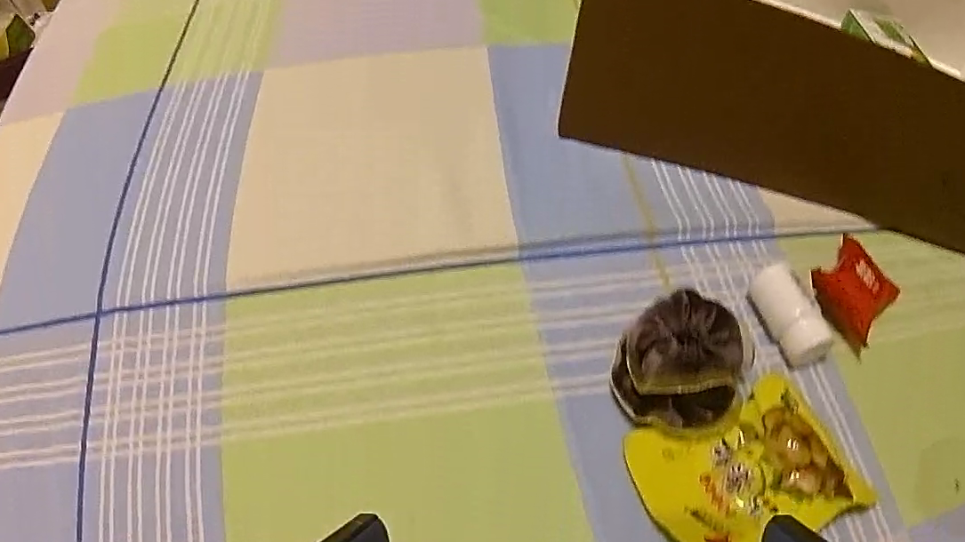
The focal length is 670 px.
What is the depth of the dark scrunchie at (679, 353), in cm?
29.6
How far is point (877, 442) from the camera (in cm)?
30.5
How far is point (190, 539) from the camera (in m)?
0.23
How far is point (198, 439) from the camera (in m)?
0.25
